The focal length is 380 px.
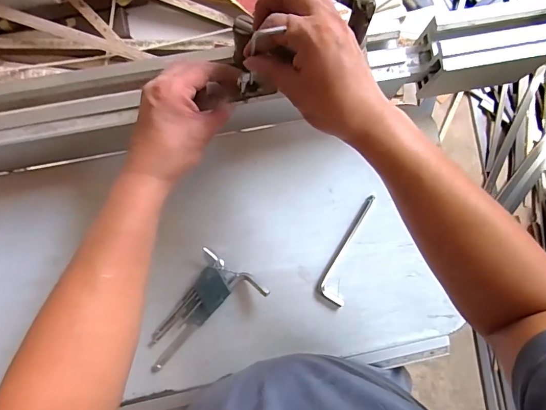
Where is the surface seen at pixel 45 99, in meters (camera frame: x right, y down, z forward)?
(-0.261, -0.121, 0.467)

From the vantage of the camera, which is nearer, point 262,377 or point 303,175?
point 262,377

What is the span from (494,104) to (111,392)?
178.7 cm

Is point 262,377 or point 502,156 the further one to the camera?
point 502,156

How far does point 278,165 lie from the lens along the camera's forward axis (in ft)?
1.77

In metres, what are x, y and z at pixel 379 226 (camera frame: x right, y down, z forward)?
(0.152, 0.031, 0.525)

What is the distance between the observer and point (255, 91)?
438mm

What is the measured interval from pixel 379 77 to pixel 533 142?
153.2cm

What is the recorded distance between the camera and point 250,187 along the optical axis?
535 mm

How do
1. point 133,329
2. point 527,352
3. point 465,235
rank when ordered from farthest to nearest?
point 133,329 → point 465,235 → point 527,352

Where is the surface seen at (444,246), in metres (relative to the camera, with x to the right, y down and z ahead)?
(0.163, 0.040, 0.346)

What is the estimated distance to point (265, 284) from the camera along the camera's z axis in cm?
52.0

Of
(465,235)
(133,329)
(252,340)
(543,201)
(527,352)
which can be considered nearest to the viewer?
(527,352)

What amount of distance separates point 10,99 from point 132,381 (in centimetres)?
37.6

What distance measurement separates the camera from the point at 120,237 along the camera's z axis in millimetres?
359

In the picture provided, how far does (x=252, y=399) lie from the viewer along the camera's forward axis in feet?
1.15

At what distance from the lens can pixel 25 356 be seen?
312mm

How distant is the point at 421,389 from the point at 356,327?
115.2cm

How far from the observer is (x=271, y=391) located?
0.35 metres

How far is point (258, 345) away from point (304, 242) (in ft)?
0.51

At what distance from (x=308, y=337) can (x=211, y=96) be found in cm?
33.8

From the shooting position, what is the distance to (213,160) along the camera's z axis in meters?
0.52

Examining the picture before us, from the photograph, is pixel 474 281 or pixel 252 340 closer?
pixel 474 281
